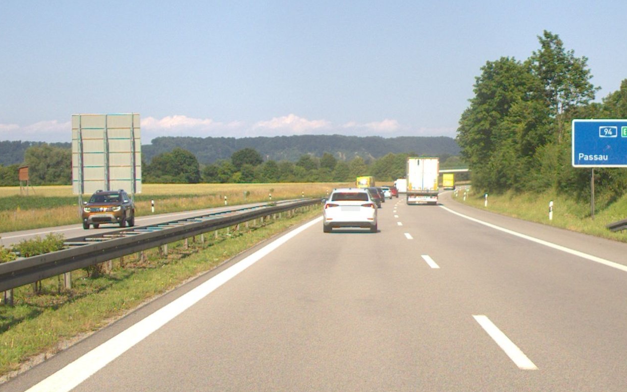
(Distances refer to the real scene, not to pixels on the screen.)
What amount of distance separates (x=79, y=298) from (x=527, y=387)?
388 inches

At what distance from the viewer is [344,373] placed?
45.1 feet

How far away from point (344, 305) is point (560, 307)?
2.67 metres

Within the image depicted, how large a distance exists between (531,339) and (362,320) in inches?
107

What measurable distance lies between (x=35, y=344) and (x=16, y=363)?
138cm

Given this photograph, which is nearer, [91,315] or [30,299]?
[91,315]

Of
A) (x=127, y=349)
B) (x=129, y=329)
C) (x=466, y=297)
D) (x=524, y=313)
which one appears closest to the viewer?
(x=127, y=349)

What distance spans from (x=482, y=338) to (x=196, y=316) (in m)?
3.86

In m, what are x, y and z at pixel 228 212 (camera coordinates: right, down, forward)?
(-2.36, 0.46, 48.04)

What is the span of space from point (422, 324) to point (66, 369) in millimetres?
5582

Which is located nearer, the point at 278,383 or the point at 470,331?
the point at 278,383

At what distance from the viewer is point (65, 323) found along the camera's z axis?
1789cm

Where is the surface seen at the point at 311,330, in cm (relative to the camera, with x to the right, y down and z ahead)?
(-2, 138, 1782)

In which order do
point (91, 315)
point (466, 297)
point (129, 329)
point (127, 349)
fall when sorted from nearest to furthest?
point (127, 349) → point (129, 329) → point (91, 315) → point (466, 297)

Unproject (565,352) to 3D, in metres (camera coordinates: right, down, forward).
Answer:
(2.28, 1.40, 15.47)

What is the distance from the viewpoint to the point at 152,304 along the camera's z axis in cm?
2153

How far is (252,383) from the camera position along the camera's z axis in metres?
13.1

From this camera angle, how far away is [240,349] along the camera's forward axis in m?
15.8

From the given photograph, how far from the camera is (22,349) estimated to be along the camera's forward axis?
606 inches

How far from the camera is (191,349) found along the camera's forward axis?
15829 millimetres

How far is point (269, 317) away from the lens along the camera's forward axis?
19.5 meters

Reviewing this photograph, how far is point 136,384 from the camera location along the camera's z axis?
511 inches
